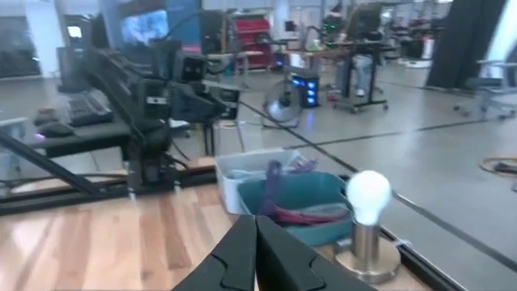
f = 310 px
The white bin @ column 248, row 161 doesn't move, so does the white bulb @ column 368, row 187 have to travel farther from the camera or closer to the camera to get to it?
Farther
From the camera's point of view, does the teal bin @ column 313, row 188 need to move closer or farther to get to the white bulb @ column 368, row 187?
Closer
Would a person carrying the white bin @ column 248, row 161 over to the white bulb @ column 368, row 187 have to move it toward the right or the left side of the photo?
Right
